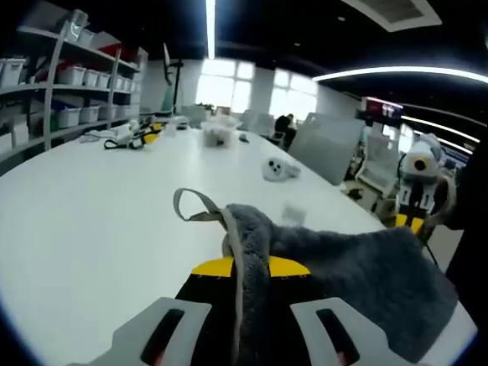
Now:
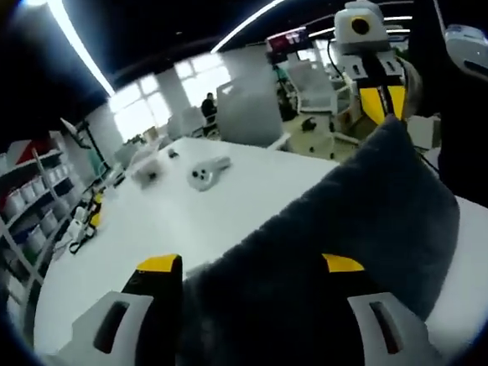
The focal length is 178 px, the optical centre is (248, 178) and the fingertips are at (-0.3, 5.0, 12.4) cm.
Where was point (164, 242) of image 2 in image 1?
[207, 193]
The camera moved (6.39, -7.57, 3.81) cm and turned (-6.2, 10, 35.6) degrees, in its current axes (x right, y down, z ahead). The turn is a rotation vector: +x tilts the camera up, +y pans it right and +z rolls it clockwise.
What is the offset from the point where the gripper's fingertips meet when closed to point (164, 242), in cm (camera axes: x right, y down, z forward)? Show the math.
In image 1: (207, 193)
Lens distortion: too large to triangulate
Depth by eye ≈ 29.4 cm
Right of the camera ≈ -15.9 cm
Down from the camera ≈ 11.9 cm
From the fingertips = (right, down, depth) − fingertips = (-15.9, 11.9, 29.4) − (-0.3, 5.0, 12.4) = (-15.6, 6.9, 17.0) cm
Would closing now pinch that exact spot? no
